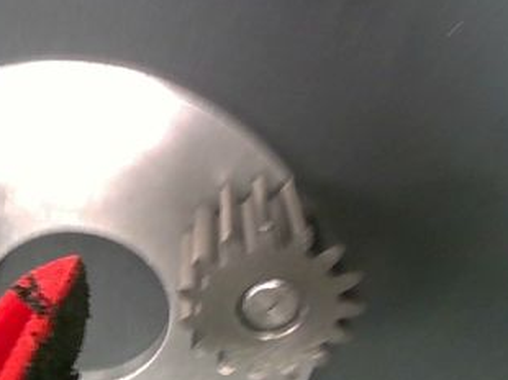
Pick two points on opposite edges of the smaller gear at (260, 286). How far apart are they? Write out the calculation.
Actual size: about 4.6 cm
Edges: (202, 208), (317, 363)
Apparent size = sqrt((317 - 202)^2 + (363 - 208)^2) = 193 px
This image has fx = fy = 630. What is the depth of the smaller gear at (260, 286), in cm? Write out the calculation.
Distance = focal length * actual size / apparent size = 630 * 4.6 / 193 = 15.0 cm
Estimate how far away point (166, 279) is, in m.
0.17
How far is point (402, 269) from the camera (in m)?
0.18
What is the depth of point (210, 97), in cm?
16.4
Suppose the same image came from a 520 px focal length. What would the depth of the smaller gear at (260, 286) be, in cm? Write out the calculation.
Distance = focal length * actual size / apparent size = 520 * 4.6 / 193 = 12.4 cm
